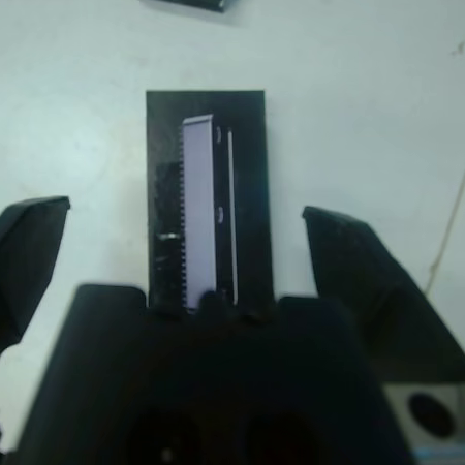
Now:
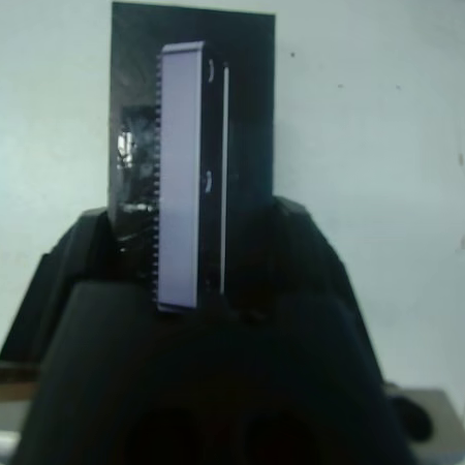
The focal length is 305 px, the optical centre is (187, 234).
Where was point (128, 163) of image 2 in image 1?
moved
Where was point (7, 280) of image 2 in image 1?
[17, 2]
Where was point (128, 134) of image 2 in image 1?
moved
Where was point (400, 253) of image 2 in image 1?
[393, 42]
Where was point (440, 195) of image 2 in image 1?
[440, 1]
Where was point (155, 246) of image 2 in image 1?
moved
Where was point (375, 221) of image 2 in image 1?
[370, 8]
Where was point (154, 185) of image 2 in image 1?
moved
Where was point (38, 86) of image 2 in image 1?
out of view
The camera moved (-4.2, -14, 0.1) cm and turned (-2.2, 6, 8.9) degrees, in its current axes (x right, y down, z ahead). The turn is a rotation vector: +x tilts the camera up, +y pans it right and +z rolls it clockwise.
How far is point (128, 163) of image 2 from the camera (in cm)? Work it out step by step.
Same point in image 1: it moved, so can't triangulate
Estimated depth ≈ 9.9 cm
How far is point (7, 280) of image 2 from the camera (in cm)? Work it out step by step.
Same point in image 1: (17, 2)
Lens distortion: small
With the camera's turn undone = (17, 2) rotated by (2.2, -6, -8.9) degrees = (-73, -1)
Disparity in y = -1 − 280 = -281 px
Pixels from centre = -1 − 234 = -235 px
Depth = (focal length × move down − pixels from centre × move ahead) ÷ disparity = (305 × (-14) − (-235) × 0.1) ÷ (-281) = (-4270 − (-23.5)) ÷ (-281) = -4246.5 ÷ (-281) = 15.1 cm
